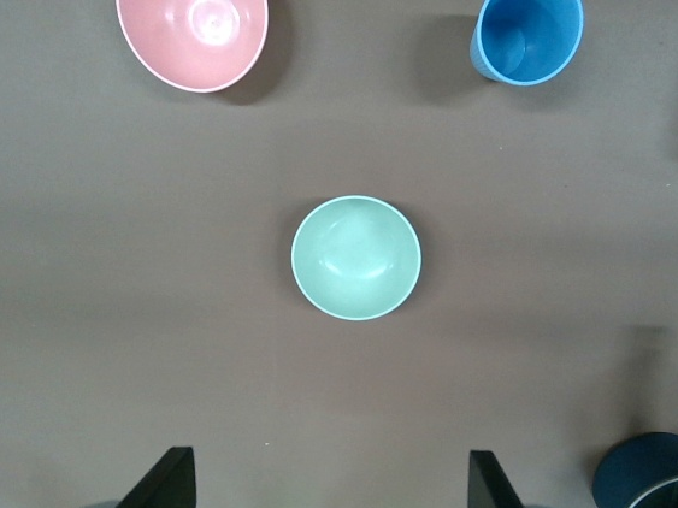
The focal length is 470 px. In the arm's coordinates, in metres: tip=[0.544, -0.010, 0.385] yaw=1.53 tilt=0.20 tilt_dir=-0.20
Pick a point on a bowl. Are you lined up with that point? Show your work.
Bowl: pixel (357, 258)
Where the gripper would land: (363, 239)
Offset right in the image ≈ -0.008 m
Offset up in the image ≈ -0.022 m
Image right, in the arm's axes = (cos(yaw), sin(yaw)) = (cos(1.53), sin(1.53)) = (0.041, 0.999)
Image up, in the arm's axes = (-sin(yaw), cos(yaw)) = (-0.999, 0.041)
Move = offset right · image right + offset up · image up = -0.008 · (0.041, 0.999) + (-0.022) · (-0.999, 0.041) = (0.022, -0.009) m
Target = tip + move = (0.544, -0.010) + (0.022, -0.009) = (0.566, -0.019) m
Distance to move = √(0.022² + (-0.009)²) = 0.024 m
Lined up (within 0.02 m)? 0.024 ≥ 0.02, so no
